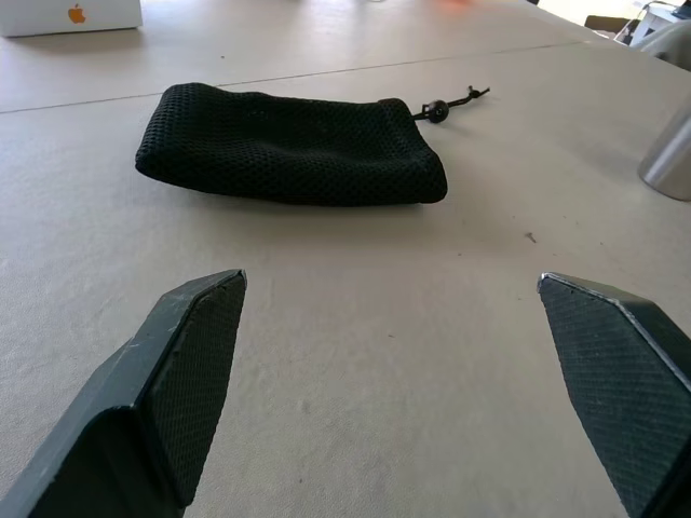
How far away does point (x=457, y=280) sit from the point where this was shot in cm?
18.9 cm

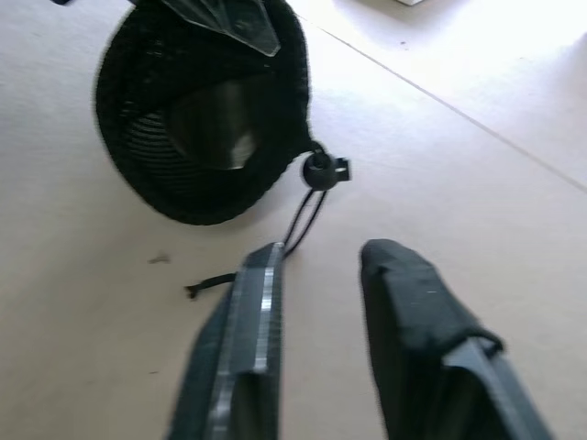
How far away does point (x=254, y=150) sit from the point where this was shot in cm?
14.2 cm

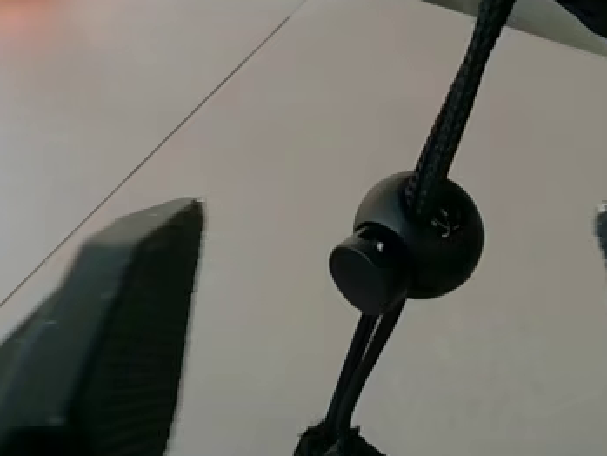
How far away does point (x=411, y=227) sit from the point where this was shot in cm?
11.1 cm

